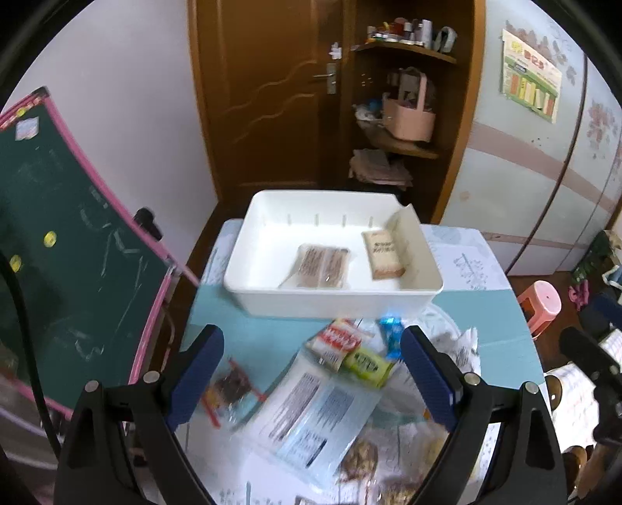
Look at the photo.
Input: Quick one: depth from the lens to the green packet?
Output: 30.0 centimetres
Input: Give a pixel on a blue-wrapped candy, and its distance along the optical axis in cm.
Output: (391, 334), 33.2 centimetres
